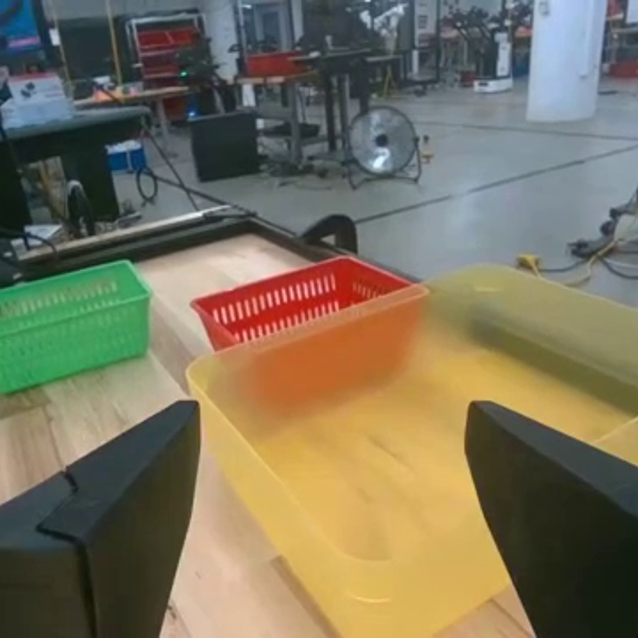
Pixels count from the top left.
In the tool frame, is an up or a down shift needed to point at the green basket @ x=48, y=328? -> Down
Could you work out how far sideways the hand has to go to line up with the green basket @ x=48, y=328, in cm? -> 19.7 cm to the left
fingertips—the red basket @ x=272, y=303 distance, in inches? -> 14.9 in
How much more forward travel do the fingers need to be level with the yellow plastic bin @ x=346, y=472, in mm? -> 194 mm
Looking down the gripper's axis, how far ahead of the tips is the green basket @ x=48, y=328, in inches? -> 13.1 in
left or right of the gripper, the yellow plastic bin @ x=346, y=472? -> Right
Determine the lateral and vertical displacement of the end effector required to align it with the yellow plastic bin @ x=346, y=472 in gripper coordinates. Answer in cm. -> 2.8 cm to the right and 14.8 cm down
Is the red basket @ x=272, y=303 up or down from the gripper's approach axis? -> Down
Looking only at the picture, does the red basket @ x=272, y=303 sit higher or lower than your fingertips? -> Higher
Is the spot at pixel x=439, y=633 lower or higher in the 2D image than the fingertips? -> Lower
